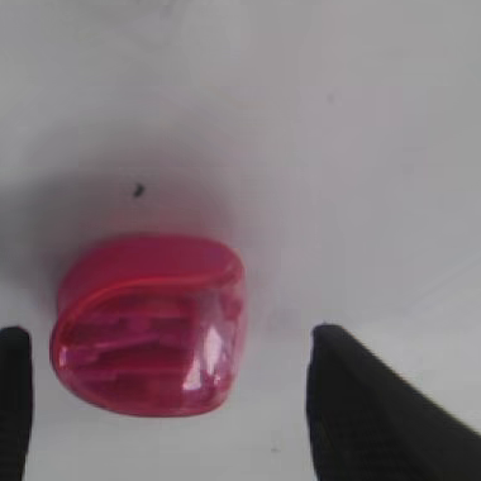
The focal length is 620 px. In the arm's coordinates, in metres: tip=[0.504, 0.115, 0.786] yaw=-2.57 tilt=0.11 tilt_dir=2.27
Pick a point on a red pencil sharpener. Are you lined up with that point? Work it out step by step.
Red pencil sharpener: at (149, 334)
Going straight down, the gripper lands at: (171, 352)
Offset right in the picture ≈ -0.005 m
Offset up in the picture ≈ 0.004 m
Picture right, in the arm's axes = (cos(yaw), sin(yaw)) = (cos(-2.57), sin(-2.57)) = (-0.841, -0.541)
Picture up, in the arm's axes = (-sin(yaw), cos(yaw)) = (0.541, -0.841)
Move = offset right · picture right + offset up · picture up = -0.005 · (-0.841, -0.541) + 0.004 · (0.541, -0.841) = (0.006, -0.001) m
New position = tip + move = (0.504, 0.115) + (0.006, -0.001) = (0.510, 0.114) m
Length of the move = √(0.006² + (-0.001)²) = 0.006 m
Lined up (within 0.02 m)? 0.006 < 0.02, so yes
